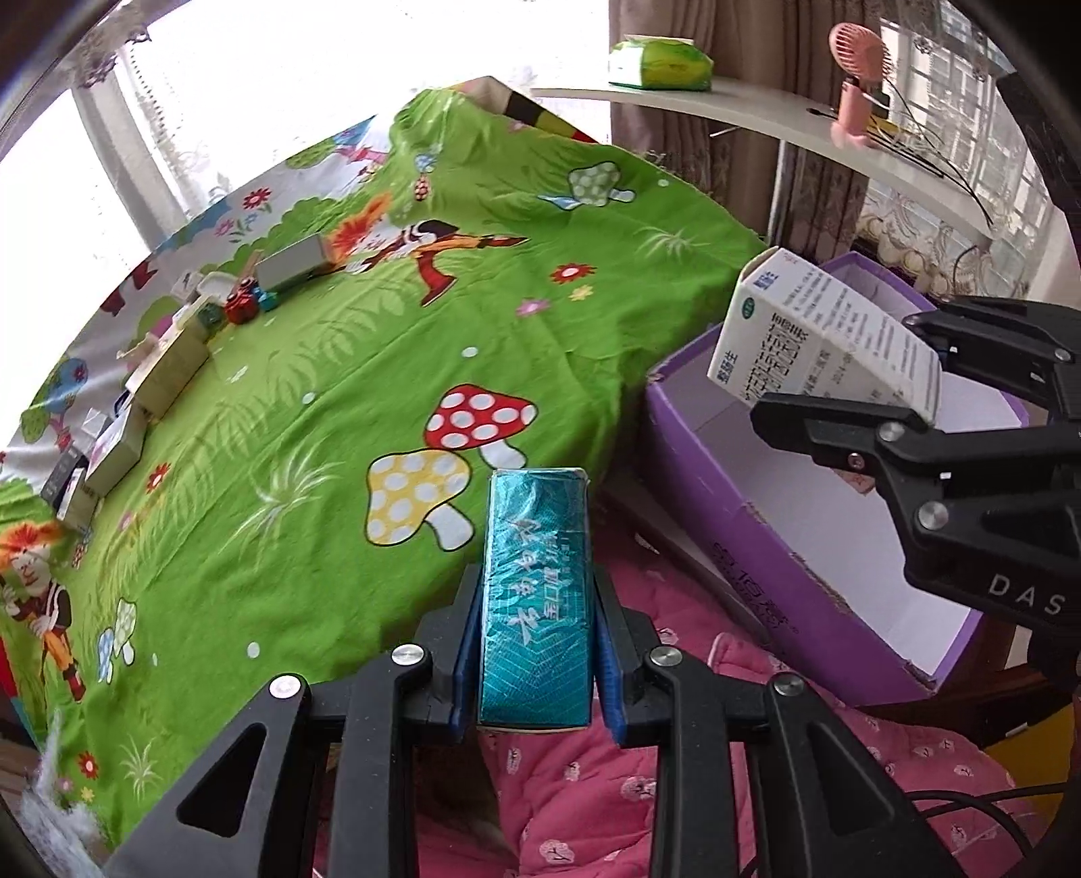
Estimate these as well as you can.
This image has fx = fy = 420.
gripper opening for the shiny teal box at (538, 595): 0.026 m
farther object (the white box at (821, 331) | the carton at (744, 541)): The carton
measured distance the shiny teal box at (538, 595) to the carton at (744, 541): 0.149 m
